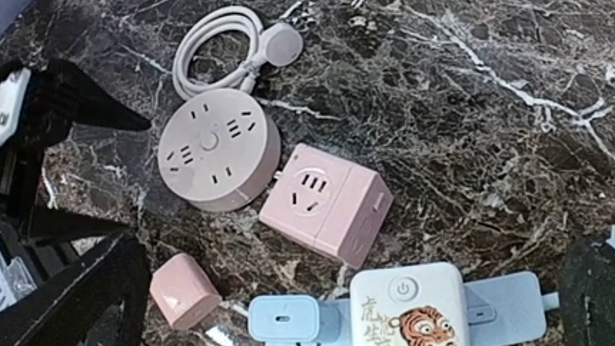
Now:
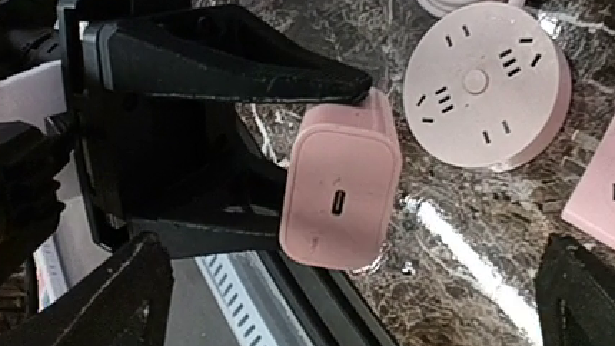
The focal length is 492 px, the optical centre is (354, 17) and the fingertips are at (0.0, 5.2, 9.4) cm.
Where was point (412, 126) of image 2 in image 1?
[163, 174]
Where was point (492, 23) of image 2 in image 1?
[224, 102]
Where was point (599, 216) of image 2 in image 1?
[283, 215]
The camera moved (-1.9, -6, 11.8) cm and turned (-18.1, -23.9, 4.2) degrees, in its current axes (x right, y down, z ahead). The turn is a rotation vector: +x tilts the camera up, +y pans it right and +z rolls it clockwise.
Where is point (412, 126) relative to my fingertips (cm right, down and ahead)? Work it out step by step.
In image 1: (163, 174)
Lens distortion: too large to triangulate
Depth by eye ≈ 29.3 cm
Right of the camera = (x − centre x) × depth ÷ focal length = (412 − 354) × 29.3 ÷ 492 = 3.5 cm
Down from the camera = (y − centre y) × depth ÷ focal length = (126 − 17) × 29.3 ÷ 492 = 6.5 cm
Offset = (right, down, depth) − fingertips = (3.5, 6.5, 29.3) − (0.0, 5.2, 9.4) = (3.5, 1.3, 19.9) cm
Between the fingers? no
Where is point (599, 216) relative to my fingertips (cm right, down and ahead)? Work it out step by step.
In image 1: (283, 215)
Lens distortion: too large to triangulate
Depth by eye ≈ 18.3 cm
Right of the camera ≈ 10.7 cm
Down from the camera ≈ 8.6 cm
Offset = (right, down, depth) − fingertips = (10.7, 8.6, 18.3) − (0.0, 5.2, 9.4) = (10.7, 3.4, 8.9) cm
Between the fingers? no
